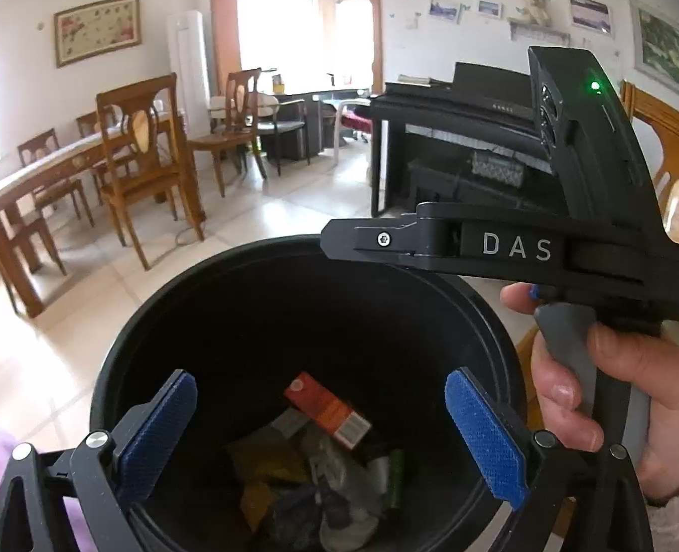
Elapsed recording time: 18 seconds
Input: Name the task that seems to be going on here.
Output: Putting rubbish in a bin, or picking it out
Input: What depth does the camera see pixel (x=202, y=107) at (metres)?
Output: 2.62
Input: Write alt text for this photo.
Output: A hand-held gripper with blue pads is held over an open black bin with some rubbish inside, in a bright room with wooden furniture.
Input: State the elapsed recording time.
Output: The elapsed recording time is 18 seconds.
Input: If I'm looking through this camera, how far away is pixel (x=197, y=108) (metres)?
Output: 2.60
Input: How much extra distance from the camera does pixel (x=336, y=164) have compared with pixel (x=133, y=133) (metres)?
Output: 1.64
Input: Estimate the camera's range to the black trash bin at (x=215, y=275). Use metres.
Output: 0.23
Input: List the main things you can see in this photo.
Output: Black bin, gripper, hand, wooden chairs, tables, piano, wall pictures
